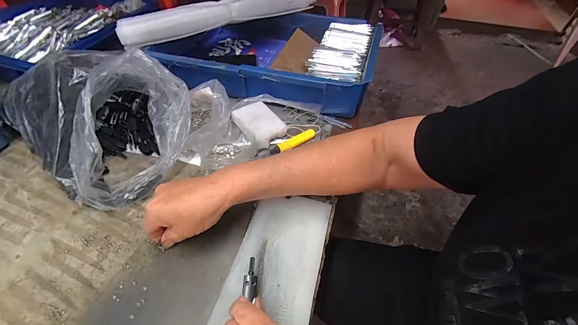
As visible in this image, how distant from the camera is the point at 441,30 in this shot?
1874 mm

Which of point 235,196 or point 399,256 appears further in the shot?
point 399,256

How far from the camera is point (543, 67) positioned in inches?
63.97

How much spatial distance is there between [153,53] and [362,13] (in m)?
1.771

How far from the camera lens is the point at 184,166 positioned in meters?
0.406

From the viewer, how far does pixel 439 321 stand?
0.818 feet

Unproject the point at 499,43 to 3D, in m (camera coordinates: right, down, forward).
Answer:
(1.388, -0.784, 1.786)

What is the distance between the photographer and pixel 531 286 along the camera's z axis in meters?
0.190

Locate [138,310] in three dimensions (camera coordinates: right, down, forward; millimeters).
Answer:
(-153, 149, 278)

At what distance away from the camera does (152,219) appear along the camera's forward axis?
0.910ft

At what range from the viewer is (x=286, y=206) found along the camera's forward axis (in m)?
0.350

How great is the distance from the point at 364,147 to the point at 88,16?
654 millimetres

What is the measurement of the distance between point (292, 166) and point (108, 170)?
0.941ft

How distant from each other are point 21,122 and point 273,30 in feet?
1.610

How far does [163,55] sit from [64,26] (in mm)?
246

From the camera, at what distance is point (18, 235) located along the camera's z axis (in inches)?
13.01

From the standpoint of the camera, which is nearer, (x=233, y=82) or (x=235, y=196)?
(x=235, y=196)

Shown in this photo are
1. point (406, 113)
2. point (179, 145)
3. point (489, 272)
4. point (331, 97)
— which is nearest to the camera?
point (489, 272)

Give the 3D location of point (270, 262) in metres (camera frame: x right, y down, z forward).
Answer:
(-0.020, 0.111, 0.306)

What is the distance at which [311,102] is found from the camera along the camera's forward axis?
0.465 m

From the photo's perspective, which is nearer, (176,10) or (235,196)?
(235,196)

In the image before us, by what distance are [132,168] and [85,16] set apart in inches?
16.36

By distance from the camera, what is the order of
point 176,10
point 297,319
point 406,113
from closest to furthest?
point 297,319, point 176,10, point 406,113
